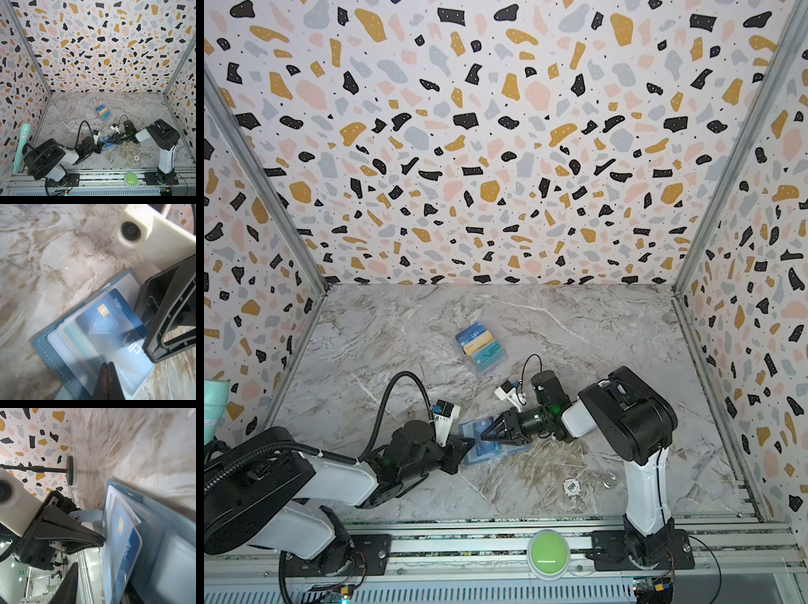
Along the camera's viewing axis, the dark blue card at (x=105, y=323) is 10.7 cm out.
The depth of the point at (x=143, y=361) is 10.5 cm.
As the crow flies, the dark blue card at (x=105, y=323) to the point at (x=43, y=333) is 5.4 cm.
